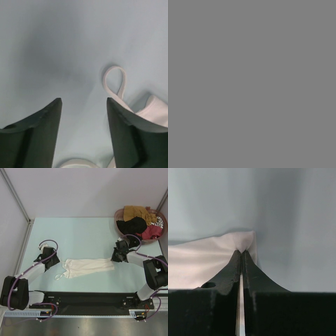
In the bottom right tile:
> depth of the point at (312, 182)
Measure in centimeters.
10.6 cm.
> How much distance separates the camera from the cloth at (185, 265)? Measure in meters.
0.187 m.
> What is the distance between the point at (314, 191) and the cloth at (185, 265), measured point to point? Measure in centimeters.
16.2 cm.
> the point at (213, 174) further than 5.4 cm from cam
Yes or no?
Yes.
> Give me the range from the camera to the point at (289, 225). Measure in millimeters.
121 mm.
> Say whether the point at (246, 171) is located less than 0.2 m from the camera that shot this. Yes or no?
Yes.
